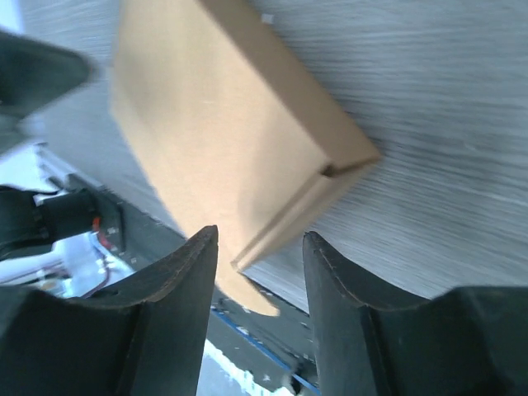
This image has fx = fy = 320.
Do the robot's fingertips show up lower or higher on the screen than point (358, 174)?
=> Lower.
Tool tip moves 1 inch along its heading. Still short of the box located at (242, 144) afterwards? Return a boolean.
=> True
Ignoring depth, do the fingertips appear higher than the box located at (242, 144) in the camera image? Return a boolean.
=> False.
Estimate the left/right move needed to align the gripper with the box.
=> 0.3 inches to the left.
